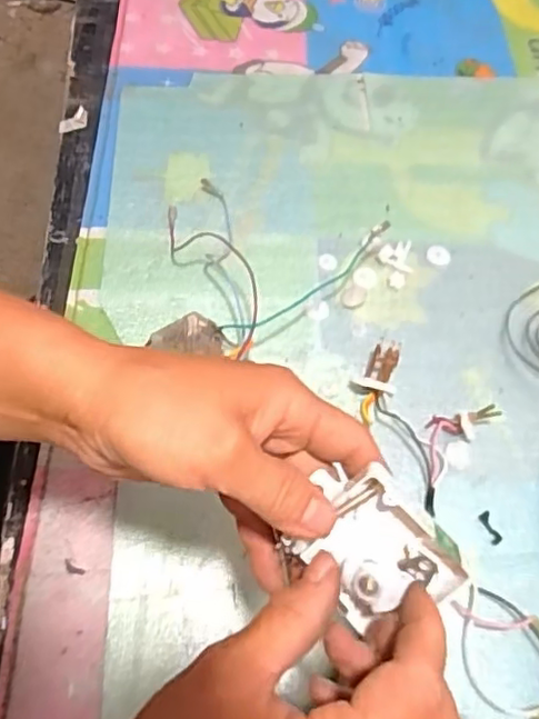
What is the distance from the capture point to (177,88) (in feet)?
2.064

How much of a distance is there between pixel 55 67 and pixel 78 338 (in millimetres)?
910

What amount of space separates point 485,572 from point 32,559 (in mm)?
297

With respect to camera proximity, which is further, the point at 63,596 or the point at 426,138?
the point at 426,138

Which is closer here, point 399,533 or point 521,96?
point 399,533

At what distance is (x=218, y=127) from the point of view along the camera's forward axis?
61.3cm

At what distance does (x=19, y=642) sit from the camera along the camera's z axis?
0.441 metres

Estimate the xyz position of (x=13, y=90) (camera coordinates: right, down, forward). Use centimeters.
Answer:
(-42.3, -44.8, 99.1)

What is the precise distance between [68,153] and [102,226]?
0.326ft

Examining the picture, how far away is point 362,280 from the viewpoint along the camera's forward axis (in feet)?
1.818

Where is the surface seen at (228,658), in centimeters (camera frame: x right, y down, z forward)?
(-1.6, 9.9, 25.2)

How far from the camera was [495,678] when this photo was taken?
45.1 cm

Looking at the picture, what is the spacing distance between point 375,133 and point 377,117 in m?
0.024

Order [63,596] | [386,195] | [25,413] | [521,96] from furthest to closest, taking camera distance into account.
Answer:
[521,96], [386,195], [63,596], [25,413]

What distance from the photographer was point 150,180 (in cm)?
58.9

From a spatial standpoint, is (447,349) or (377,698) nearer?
(377,698)

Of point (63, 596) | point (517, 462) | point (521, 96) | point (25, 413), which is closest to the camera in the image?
point (25, 413)

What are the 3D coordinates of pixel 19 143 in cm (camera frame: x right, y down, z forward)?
(-37.8, -33.0, 92.2)

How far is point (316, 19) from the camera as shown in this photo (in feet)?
2.254

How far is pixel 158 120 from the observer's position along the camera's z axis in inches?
24.07

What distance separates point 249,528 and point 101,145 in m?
0.432

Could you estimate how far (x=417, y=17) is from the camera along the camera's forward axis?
703 millimetres

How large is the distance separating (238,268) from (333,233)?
9.4 cm
